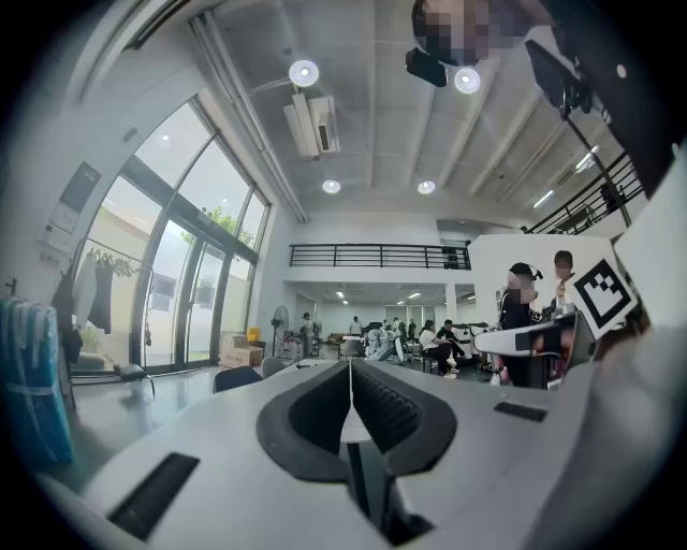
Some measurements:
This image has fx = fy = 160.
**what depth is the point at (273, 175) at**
362.9 cm.

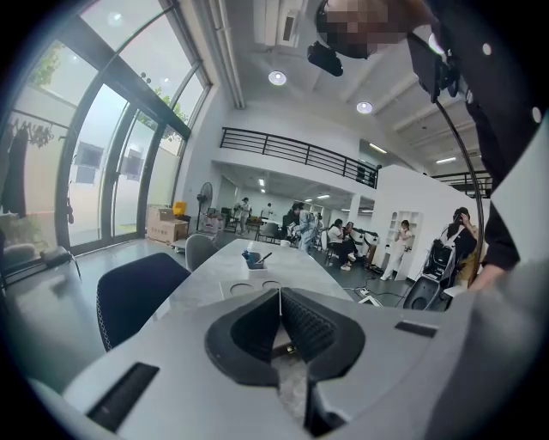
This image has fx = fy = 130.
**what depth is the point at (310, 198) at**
613.7 cm.

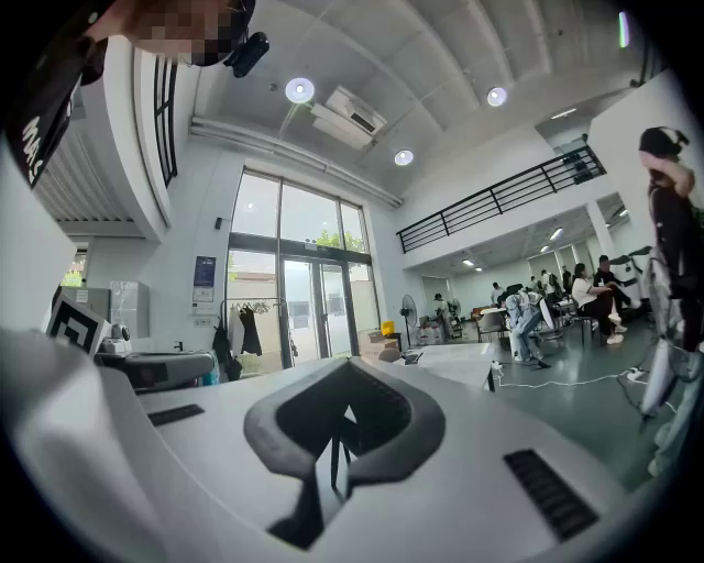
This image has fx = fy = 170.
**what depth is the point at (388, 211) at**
535.1 cm.

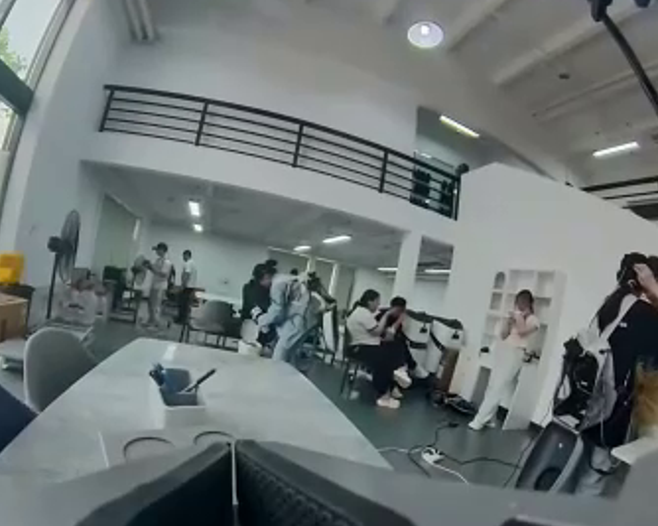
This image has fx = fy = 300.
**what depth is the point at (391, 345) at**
310.9 cm.

